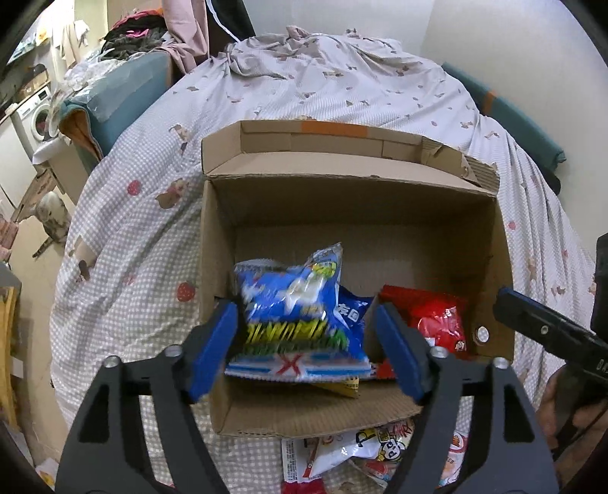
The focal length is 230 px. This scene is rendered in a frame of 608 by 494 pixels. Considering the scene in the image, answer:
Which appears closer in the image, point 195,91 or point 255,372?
point 255,372

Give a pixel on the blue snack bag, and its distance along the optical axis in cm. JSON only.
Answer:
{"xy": [300, 315], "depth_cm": 14.4}

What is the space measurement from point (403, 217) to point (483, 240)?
10.2 cm

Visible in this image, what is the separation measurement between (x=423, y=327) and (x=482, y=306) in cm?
10.0

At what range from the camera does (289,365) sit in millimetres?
145

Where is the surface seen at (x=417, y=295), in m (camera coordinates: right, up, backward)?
(0.120, -0.055, -0.225)

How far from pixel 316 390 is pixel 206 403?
10.9 centimetres

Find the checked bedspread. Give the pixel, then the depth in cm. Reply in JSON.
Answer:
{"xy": [125, 266], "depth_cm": 23.8}

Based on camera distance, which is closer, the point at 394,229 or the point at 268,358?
the point at 268,358

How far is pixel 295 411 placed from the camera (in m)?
0.153

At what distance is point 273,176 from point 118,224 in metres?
0.258

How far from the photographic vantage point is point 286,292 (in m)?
0.154

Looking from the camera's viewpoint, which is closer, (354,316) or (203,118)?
(354,316)

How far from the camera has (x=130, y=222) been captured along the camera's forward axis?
10.11 inches

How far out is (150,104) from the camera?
1.273ft

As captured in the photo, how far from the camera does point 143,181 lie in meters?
0.286

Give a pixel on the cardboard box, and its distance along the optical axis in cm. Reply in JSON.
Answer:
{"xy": [505, 266], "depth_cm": 17.8}

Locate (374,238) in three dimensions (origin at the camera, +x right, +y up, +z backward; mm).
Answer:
(82, 6, -267)

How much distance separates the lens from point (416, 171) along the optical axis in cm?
21.4

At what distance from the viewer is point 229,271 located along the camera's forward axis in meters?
0.209
